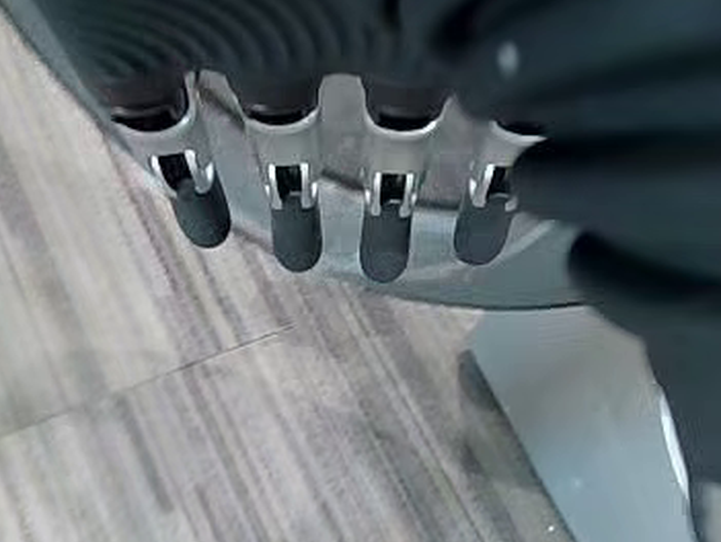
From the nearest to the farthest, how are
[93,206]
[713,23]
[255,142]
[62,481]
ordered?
[713,23]
[255,142]
[62,481]
[93,206]

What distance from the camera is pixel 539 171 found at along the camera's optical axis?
68 mm

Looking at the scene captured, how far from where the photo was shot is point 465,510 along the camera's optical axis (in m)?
0.558

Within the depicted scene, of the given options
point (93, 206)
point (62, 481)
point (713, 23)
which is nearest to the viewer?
point (713, 23)

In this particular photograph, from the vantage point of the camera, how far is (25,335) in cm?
57.5

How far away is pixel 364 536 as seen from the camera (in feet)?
1.744

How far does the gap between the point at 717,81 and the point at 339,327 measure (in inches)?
22.91

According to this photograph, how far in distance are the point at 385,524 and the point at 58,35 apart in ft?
1.712

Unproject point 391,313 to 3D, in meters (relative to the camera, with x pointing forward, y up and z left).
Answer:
(0.640, -0.043, -0.031)

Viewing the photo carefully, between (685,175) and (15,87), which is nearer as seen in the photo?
(685,175)

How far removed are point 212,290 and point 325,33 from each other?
0.564 metres

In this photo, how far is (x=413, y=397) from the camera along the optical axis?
60.3 cm

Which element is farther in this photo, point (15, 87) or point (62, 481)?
point (15, 87)

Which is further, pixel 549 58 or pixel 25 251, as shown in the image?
pixel 25 251

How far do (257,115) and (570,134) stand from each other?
0.082 m

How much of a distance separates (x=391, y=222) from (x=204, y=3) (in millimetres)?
95

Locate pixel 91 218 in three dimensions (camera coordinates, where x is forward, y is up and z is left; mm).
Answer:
(644, 50, 265)

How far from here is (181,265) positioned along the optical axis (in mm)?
633

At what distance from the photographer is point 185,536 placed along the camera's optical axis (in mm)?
508

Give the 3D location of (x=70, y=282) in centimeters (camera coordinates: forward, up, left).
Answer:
(60.8, -1.2, 27.3)

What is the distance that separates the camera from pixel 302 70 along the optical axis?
0.088 m

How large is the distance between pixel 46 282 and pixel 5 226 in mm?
74

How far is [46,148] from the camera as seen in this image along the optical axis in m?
0.677
